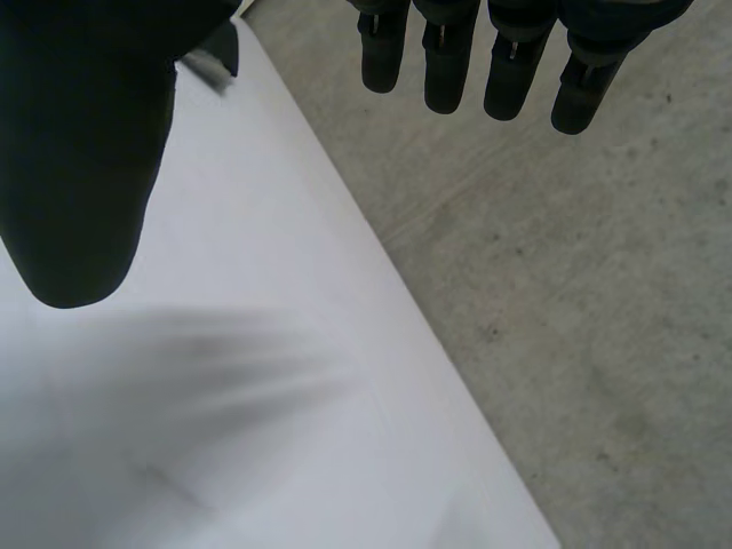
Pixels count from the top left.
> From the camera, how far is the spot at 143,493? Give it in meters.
0.187m
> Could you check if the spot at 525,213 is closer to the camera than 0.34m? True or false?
false
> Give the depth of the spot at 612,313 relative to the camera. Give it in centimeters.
57.4cm
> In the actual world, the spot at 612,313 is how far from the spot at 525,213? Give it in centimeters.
17.4cm
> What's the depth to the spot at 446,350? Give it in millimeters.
666mm
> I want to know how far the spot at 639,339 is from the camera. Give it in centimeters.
55.8cm
